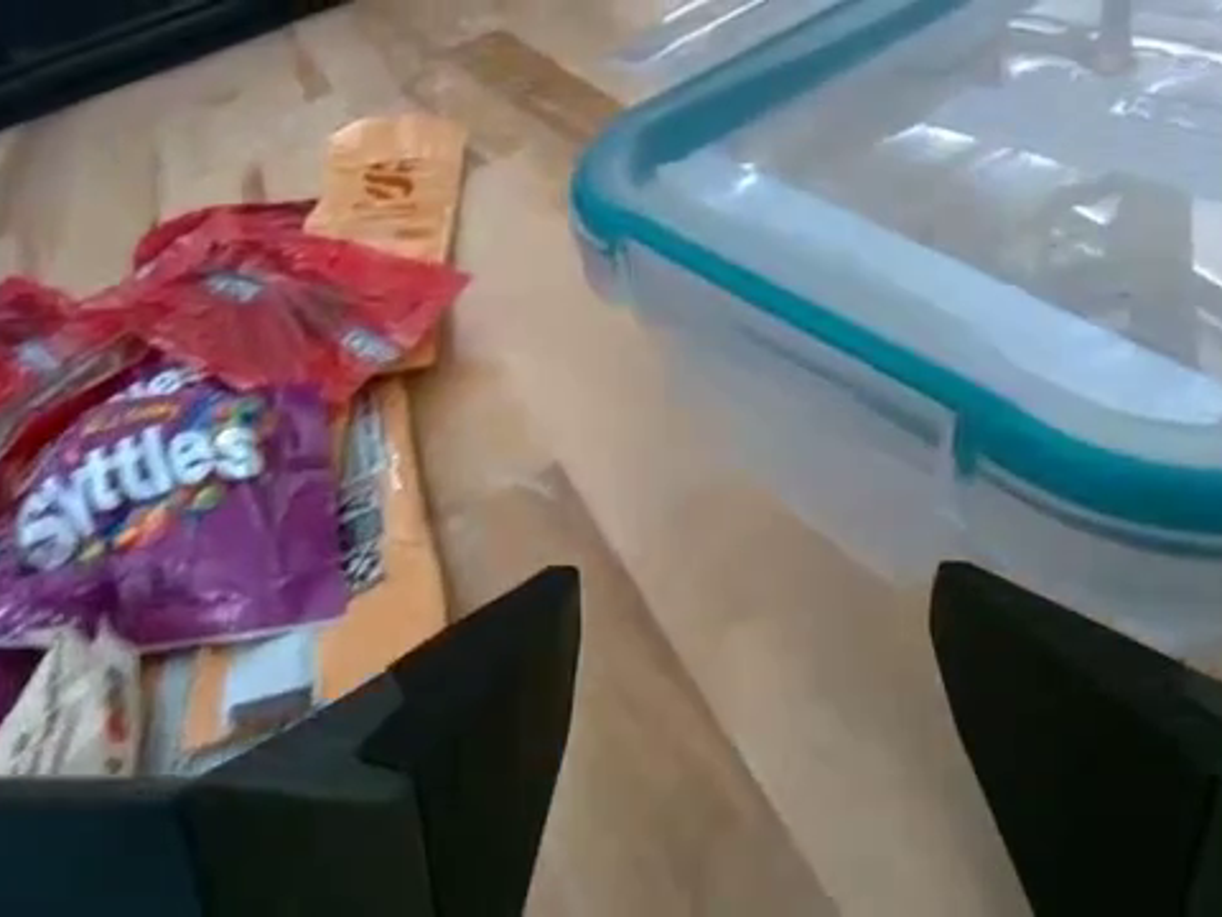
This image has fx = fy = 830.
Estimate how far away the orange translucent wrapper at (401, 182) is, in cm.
30.1
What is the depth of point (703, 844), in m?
0.115
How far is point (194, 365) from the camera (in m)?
0.213
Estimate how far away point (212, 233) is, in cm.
26.2
